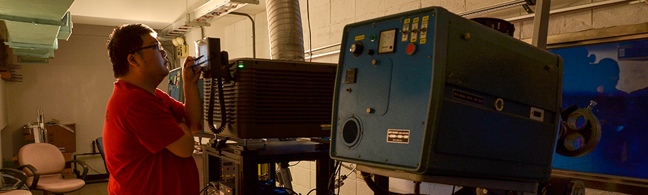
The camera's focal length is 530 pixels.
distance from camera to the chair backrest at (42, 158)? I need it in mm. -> About 4841 millimeters.
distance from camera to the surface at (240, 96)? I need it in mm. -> About 1776 millimeters.
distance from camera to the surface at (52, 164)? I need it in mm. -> About 4904 millimeters.
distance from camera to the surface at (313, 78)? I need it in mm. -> About 1945 millimeters.
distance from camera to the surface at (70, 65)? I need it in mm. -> About 6455 millimeters.
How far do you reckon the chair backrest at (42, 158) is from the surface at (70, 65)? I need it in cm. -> About 194.1 centimeters.
